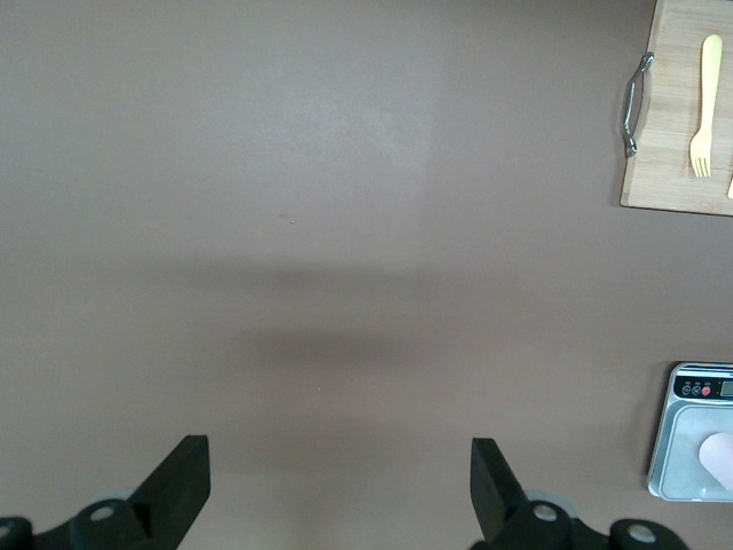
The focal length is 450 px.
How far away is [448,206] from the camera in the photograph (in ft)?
1.772

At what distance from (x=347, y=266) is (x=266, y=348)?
146 millimetres

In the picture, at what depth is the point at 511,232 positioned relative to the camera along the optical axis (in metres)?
0.553

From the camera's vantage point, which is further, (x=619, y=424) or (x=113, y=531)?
(x=619, y=424)

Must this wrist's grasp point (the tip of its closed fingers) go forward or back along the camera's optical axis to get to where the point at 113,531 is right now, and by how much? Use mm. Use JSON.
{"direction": "back", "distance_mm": 67}

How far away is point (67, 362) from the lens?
539 mm

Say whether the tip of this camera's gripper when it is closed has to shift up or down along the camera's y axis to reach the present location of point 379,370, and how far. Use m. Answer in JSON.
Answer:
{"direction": "down", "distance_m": 0.055}

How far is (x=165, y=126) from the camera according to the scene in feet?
1.622

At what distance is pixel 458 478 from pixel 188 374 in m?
0.391

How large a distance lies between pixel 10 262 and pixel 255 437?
0.356 meters

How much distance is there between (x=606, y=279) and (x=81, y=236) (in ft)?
2.126

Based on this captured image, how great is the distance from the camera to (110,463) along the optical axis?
57.0cm

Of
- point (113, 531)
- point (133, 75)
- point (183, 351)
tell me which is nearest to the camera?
point (113, 531)

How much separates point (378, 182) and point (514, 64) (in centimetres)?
20.9

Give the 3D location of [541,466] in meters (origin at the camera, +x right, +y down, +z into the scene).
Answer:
(0.243, 0.265, 0.625)

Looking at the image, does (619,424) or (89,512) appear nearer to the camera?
(89,512)

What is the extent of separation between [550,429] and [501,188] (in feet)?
1.114

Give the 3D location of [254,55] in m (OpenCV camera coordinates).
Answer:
(-0.127, -0.248, 0.487)

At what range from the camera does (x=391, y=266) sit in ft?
1.800

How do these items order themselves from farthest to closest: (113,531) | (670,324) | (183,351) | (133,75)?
(670,324)
(183,351)
(133,75)
(113,531)

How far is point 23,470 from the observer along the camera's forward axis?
561 millimetres

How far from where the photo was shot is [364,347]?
567mm

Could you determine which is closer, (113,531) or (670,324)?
(113,531)

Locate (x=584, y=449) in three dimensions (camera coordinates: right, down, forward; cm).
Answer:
(30.5, 24.1, 62.6)

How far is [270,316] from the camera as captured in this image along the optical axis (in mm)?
549

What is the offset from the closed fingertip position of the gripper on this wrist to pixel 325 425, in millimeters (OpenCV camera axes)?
(-48, 130, 420)

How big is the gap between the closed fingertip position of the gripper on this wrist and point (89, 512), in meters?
0.083
